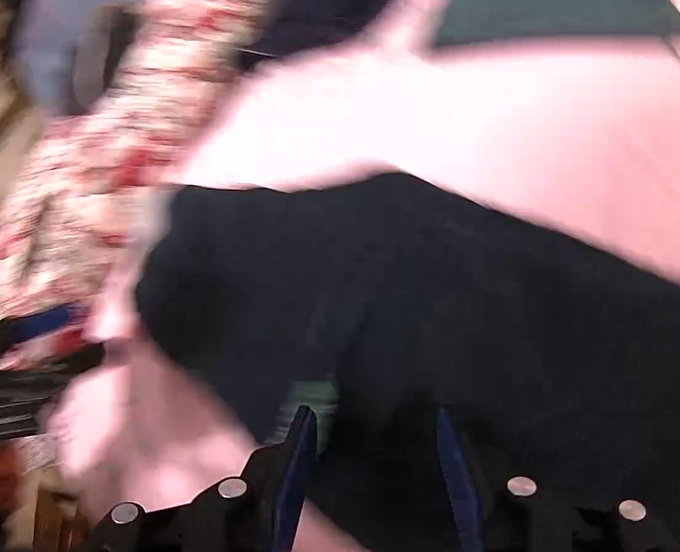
**Determine whether the surface at column 116, row 436 is positioned at a distance of less than 10 centimeters from the camera.**
Nope

**Measure the straight-line distance from the surface at column 305, row 92 to the surface at column 139, row 525. Give it in centimeters. Reply in plain English.**
Close to 41.7 centimeters.

**So which is further, the surface at column 74, row 435 or the surface at column 580, row 433? Reply in plain English.**
the surface at column 74, row 435

